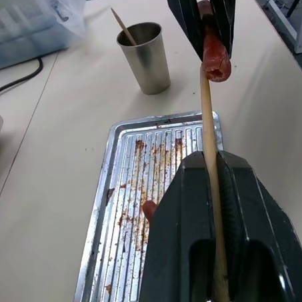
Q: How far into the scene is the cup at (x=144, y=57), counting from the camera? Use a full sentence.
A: Seen from the camera, the cup at (x=144, y=57) lies at a depth of 0.337 m.
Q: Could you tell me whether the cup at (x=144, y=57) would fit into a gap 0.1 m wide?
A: Yes
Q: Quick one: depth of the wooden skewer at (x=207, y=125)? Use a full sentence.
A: Measured from the camera, the wooden skewer at (x=207, y=125) is 0.110 m away.
